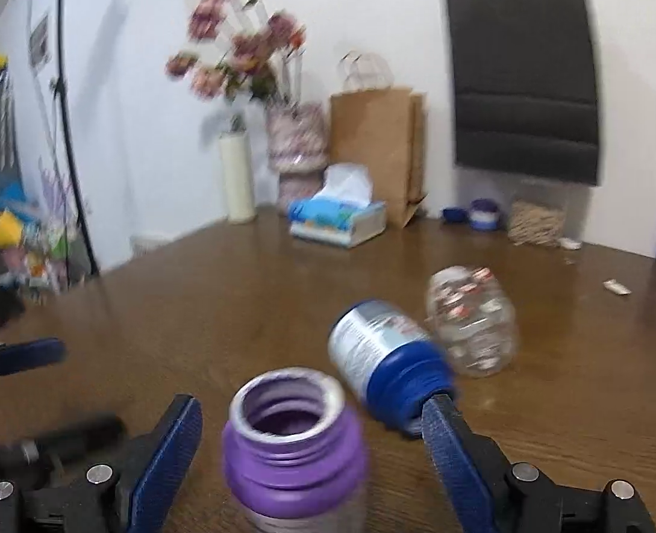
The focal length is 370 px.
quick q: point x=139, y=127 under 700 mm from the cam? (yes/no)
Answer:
No
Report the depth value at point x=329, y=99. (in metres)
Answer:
About 0.741 m
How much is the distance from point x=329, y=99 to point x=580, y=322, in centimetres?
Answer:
About 64.0 cm
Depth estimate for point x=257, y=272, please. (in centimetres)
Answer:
About 50.4 cm
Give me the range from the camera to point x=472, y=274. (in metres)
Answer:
About 0.314 m
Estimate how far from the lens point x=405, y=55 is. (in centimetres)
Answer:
About 64.1 cm
